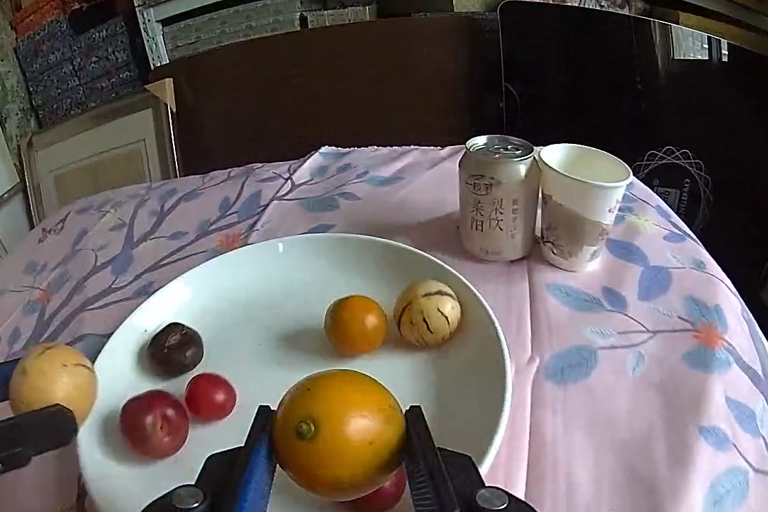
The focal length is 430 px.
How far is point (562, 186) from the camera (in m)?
0.263
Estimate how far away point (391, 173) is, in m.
0.466
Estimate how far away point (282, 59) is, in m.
0.949
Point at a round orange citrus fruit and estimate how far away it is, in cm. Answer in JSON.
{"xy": [339, 432], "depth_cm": 10.0}
